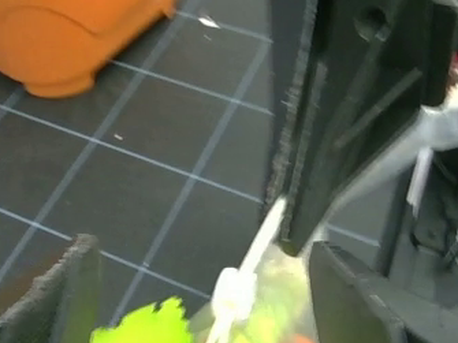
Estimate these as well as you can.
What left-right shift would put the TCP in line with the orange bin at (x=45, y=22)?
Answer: 14.3 centimeters left
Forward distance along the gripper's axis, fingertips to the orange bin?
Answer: 32.7 centimeters
